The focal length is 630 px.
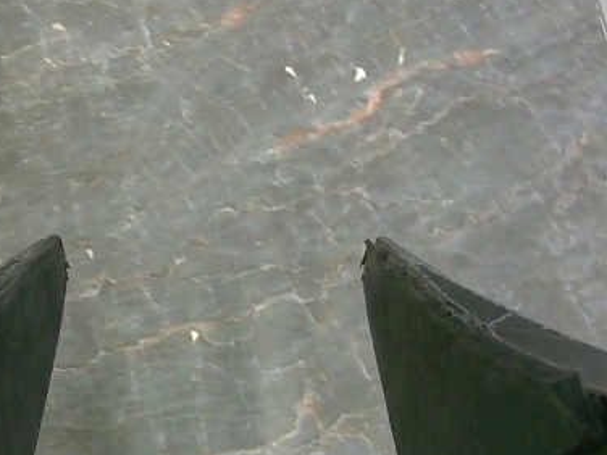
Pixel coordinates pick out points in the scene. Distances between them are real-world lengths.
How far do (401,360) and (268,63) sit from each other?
327mm

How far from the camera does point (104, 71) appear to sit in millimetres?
400

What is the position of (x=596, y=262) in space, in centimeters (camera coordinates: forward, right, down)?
(41.8, 18.0, 2.1)

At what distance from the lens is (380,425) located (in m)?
0.367

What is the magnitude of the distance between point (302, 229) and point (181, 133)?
0.099 metres

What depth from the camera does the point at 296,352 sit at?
371mm

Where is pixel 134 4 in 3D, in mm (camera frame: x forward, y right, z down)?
(418, -117, -155)

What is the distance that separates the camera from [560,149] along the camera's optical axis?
437 millimetres

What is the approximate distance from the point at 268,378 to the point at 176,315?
0.064m

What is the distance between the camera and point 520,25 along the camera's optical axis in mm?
462

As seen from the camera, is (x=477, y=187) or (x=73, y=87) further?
(x=477, y=187)

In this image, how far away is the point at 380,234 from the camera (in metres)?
0.399

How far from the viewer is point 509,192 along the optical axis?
42.2 centimetres

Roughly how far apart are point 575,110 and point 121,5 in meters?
0.318

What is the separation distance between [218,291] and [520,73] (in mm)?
257

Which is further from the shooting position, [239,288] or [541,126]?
[541,126]

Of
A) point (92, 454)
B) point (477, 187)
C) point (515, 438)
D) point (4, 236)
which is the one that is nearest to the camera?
point (515, 438)

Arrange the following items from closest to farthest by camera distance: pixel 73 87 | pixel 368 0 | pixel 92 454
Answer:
pixel 92 454
pixel 73 87
pixel 368 0

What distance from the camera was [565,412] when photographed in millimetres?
70

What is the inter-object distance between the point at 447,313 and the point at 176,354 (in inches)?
10.97

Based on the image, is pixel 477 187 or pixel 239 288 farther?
pixel 477 187

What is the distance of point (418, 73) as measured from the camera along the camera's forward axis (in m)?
0.437

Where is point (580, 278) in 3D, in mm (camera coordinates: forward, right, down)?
(413, 168, 30)
